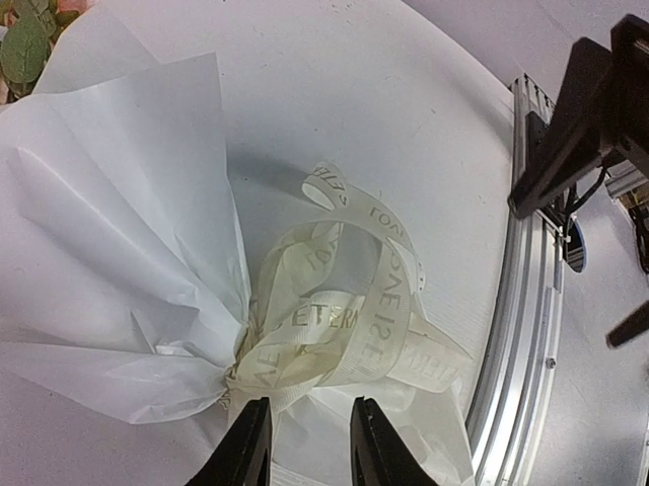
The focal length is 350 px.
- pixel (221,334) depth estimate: 5.0 inches
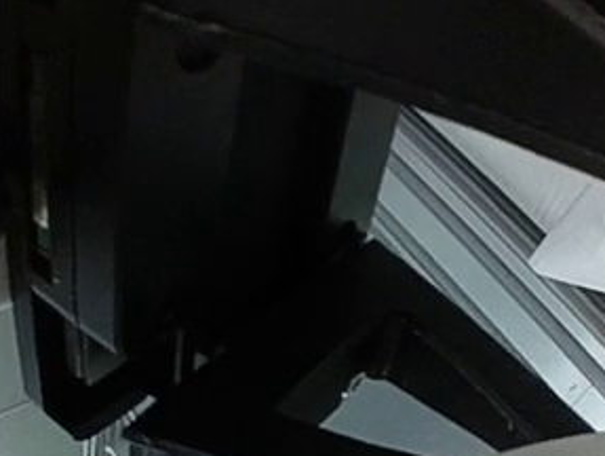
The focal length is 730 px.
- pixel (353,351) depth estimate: 4.9 inches
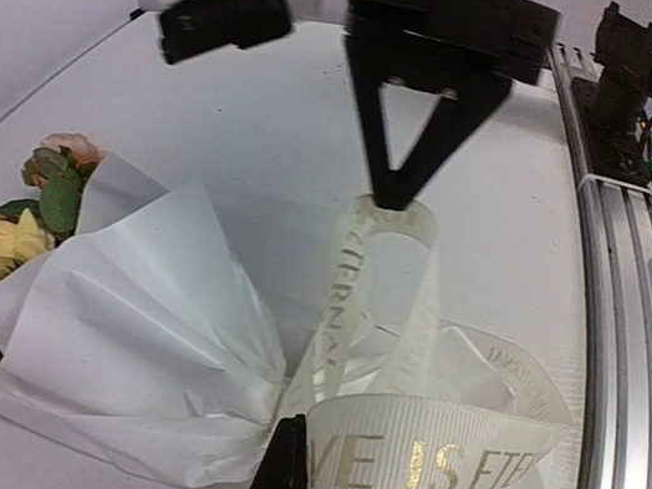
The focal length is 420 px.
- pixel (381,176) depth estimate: 7.0 inches
